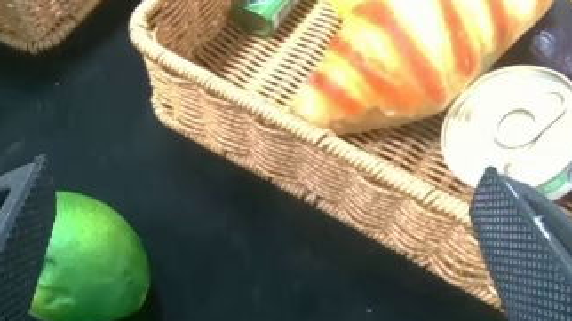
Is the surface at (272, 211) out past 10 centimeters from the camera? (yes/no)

Yes

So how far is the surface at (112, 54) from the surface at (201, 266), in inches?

I get 6.7 inches.

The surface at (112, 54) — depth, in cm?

Roughly 39.4 centimeters.

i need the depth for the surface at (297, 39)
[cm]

Roughly 39.9 centimeters from the viewpoint.

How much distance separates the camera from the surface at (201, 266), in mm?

313 millimeters or so.

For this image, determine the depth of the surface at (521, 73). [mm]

About 305 millimeters.

